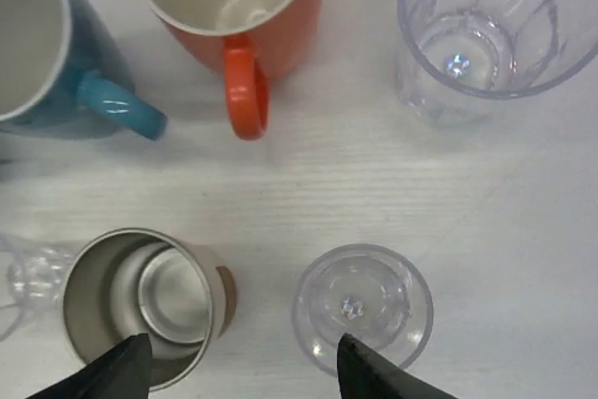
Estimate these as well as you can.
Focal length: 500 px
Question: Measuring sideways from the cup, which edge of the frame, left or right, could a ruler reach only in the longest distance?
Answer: right

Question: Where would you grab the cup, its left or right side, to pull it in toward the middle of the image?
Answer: right

